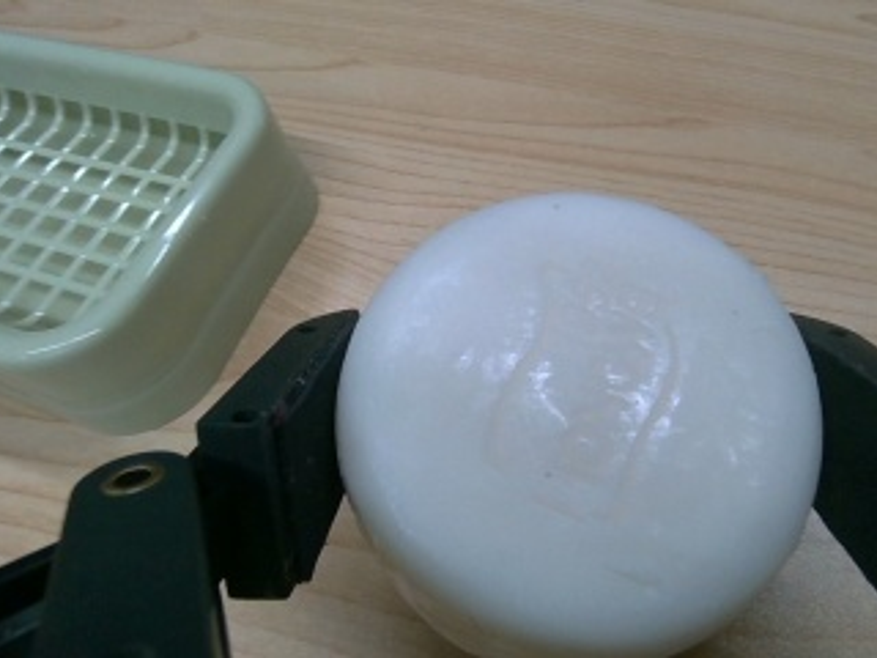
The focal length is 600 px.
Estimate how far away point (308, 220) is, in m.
0.161
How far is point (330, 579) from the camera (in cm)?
11.7
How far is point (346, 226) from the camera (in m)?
0.161
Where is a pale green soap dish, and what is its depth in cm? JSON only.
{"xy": [124, 196], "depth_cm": 15.0}
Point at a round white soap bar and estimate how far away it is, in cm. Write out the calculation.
Position in the image: (582, 418)
Edge pixels: (338, 424), (818, 424)
Size in the image = 818 - 338 = 480 px
True size ≈ 6.0 cm
Depth = focal length * true size / size in the image = 600 * 6.0 / 480 = 7.5 cm
